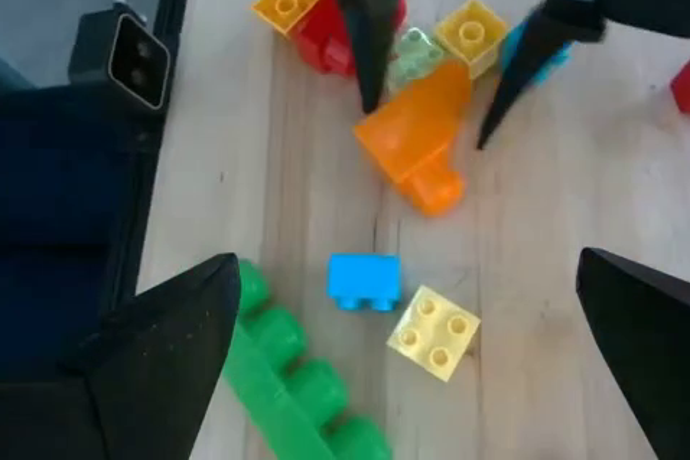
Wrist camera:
In the wrist camera image, does the green plastic brick seen at <293, 395> need to be moved right or left to be at the yellow block seen at <433, 330>? Answer: Right.
Spatially speaking, is the blue block seen at <364, 274> on the right-hand side of the gripper? Write 1 for yes and 0 for no. Answer: 0
In this photo, which way must the blue block seen at <364, 274> travel vertically to reach the green plastic brick seen at <293, 395>: up or down? Answer: Down.
